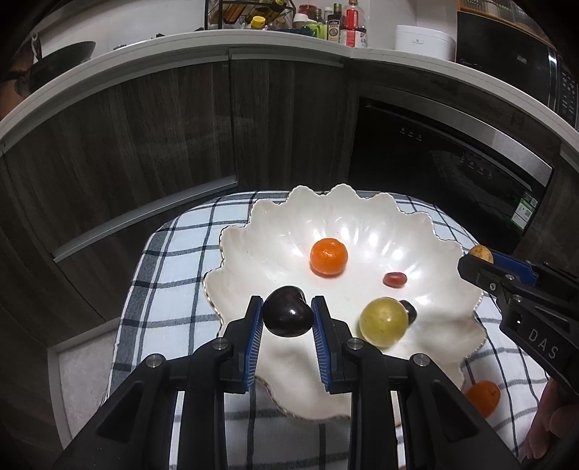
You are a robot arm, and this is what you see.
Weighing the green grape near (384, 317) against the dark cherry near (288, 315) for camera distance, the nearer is the dark cherry.
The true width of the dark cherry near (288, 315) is 2.4 cm.
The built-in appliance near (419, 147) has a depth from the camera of 47.2 cm.
